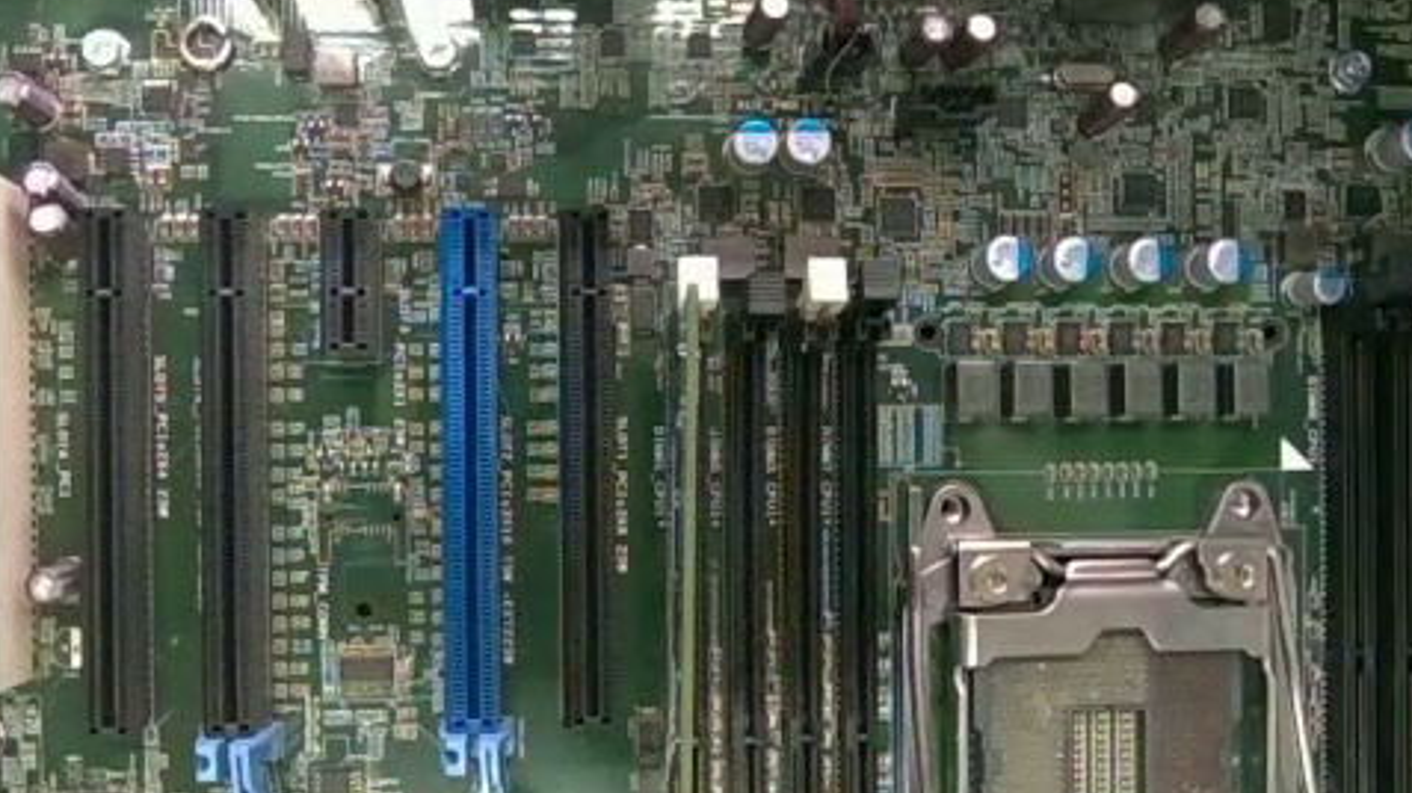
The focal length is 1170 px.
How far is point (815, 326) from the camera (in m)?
0.202
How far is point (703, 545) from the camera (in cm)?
21.2
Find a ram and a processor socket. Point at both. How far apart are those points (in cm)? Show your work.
Ram: pixel (688, 599), depth ≈ 20.9 cm
Processor socket: pixel (1117, 761), depth ≈ 21.6 cm
Gap across the image ≈ 8.6 cm
Depth gap = 21.6 - 20.9 = 0.7 cm
Distance = sqrt(gap across the image^2 + depth gap^2) = sqrt(8.6^2 + 0.7^2) = 8.6 cm
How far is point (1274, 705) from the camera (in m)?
0.217
